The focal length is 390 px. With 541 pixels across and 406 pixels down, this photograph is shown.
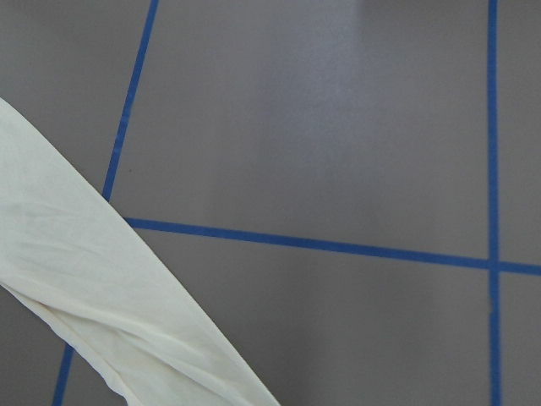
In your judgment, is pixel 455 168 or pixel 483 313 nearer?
pixel 483 313

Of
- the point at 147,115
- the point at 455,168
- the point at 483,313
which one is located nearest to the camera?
the point at 483,313

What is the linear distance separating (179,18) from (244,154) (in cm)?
19.6

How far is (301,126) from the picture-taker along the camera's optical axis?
425 mm

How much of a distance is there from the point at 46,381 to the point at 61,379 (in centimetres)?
1.5

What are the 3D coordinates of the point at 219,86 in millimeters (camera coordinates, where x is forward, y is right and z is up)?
(445, -59, 131)

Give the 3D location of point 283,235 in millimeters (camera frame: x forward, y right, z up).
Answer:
(397, 12, -34)

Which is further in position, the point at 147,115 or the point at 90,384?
the point at 147,115

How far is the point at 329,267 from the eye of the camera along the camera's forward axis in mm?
386

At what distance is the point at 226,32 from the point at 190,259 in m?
0.268

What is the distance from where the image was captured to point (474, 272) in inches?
14.76

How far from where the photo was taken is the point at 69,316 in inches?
15.43

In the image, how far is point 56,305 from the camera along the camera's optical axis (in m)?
0.395

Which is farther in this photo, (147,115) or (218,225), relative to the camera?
(147,115)

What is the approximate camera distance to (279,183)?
41.1cm

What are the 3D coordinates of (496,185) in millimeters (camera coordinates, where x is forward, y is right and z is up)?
(394, 227, 16)

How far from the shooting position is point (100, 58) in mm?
466

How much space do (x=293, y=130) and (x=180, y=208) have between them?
147mm

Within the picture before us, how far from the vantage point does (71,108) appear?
45.1 centimetres

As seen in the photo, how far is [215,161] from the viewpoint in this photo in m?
0.422

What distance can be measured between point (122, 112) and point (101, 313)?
221 mm

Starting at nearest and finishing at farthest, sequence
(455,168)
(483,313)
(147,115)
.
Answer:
(483,313), (455,168), (147,115)

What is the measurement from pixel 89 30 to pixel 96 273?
0.297 m
